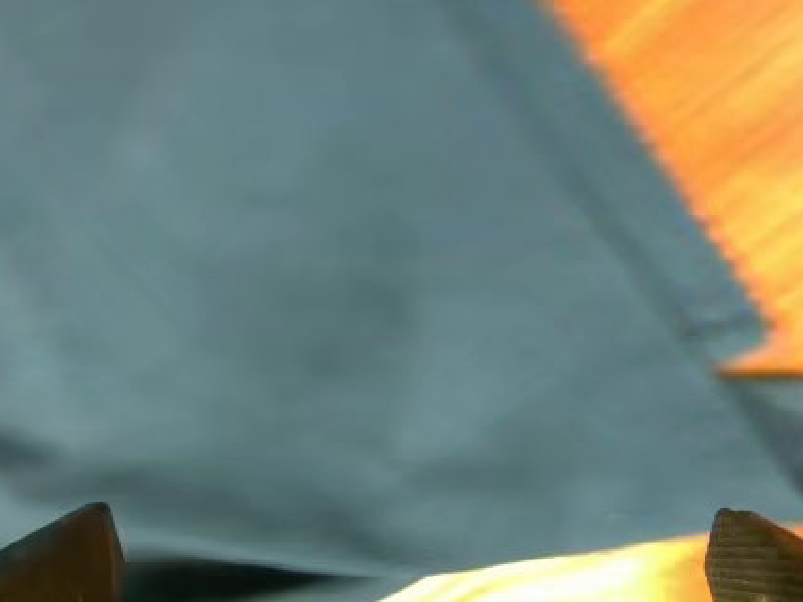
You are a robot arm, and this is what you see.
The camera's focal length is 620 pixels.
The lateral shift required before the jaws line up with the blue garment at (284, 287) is 0.051 m left.
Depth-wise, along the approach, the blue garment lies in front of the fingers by 0.129 m.
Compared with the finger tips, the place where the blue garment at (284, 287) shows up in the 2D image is higher.
